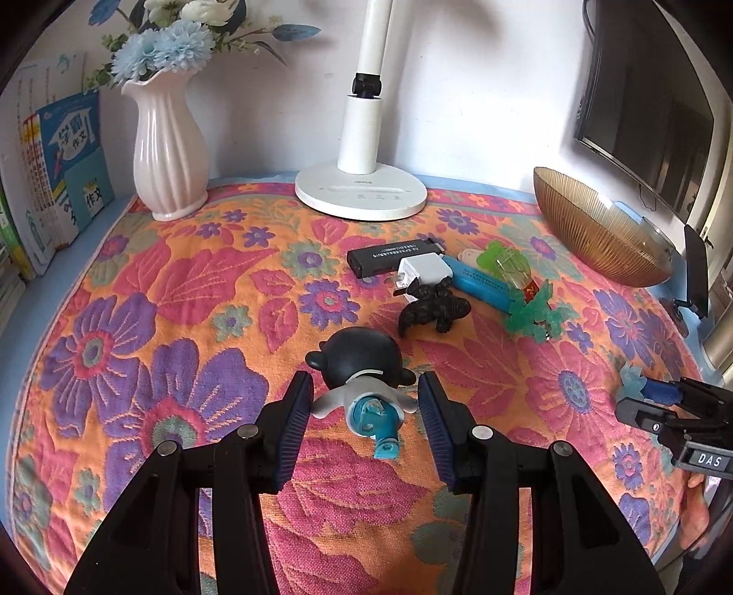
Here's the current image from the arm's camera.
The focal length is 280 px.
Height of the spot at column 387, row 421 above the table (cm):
3.7
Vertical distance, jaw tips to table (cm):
1.8
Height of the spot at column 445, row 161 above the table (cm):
1.8
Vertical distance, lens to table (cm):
13.6
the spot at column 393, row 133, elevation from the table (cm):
5.5
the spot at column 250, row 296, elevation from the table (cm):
0.0
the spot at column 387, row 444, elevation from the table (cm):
3.2
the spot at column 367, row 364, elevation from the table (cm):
4.5
